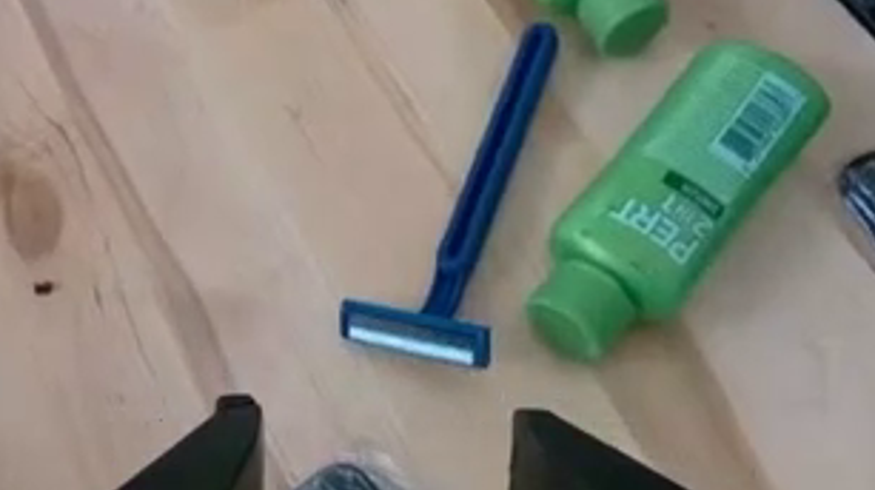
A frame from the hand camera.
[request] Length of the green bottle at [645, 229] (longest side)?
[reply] 10 centimeters
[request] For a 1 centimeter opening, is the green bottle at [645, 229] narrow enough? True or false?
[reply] False
